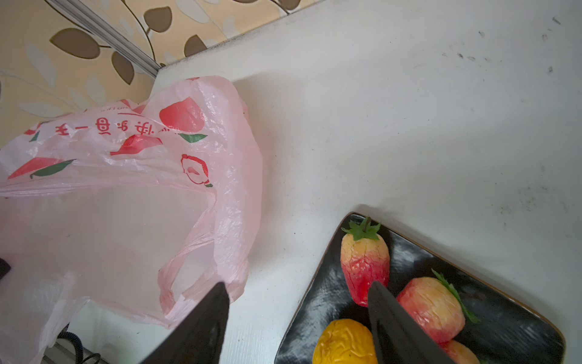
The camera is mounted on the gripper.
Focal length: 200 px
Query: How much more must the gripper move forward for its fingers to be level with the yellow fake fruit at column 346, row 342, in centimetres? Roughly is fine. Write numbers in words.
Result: Four centimetres.
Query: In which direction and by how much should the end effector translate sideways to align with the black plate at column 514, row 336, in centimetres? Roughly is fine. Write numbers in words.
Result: Right: nineteen centimetres.
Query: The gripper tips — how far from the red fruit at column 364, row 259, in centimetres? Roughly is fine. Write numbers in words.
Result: Thirteen centimetres.
